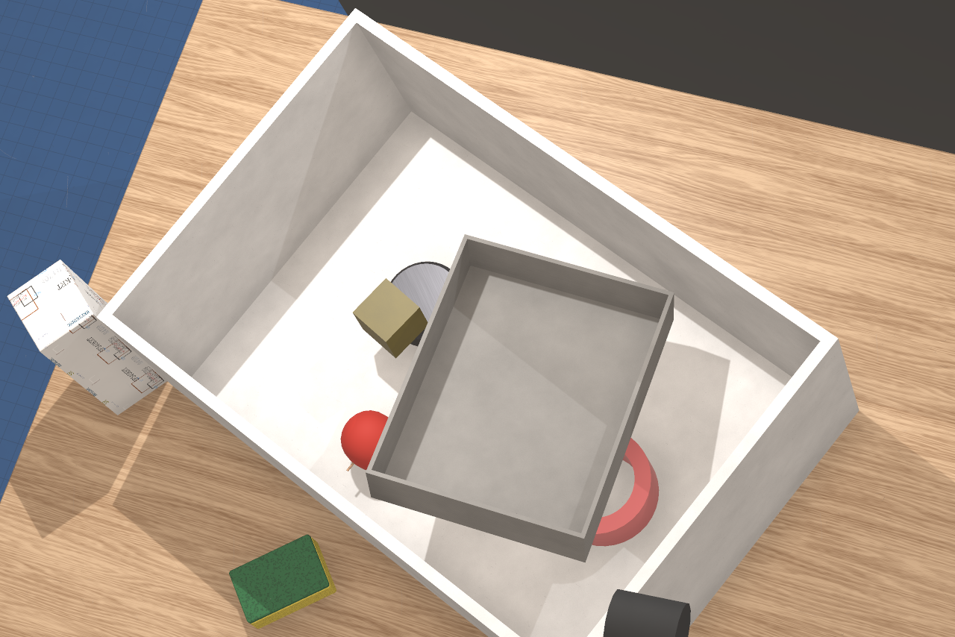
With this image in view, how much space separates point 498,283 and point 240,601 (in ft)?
1.352

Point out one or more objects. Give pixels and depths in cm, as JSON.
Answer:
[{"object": "box", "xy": [82, 338], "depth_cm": 245.5}, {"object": "bin", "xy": [522, 397], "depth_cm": 243.8}]

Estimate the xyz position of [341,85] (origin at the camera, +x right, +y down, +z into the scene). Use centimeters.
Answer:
(-13.8, -23.6, 251.2)

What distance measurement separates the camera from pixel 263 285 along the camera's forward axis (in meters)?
2.627

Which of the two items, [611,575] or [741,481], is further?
[611,575]

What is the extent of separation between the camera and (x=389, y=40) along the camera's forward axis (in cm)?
244.9

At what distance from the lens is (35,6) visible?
3.783 m

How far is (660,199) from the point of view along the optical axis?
2.566m

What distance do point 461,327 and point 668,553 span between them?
15.14 inches

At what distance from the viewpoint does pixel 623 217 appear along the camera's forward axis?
2376mm

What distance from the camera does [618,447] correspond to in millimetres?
2354

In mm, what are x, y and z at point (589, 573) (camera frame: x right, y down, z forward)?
(111, 252, 2446)

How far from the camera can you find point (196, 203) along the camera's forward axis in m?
2.437

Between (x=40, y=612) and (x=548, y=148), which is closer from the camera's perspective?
(x=548, y=148)

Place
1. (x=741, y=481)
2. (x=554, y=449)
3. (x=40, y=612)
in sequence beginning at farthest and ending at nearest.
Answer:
(x=40, y=612) > (x=554, y=449) > (x=741, y=481)

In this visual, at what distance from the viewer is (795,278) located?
2503mm

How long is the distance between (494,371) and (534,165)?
208 mm

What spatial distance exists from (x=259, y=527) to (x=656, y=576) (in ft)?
1.650
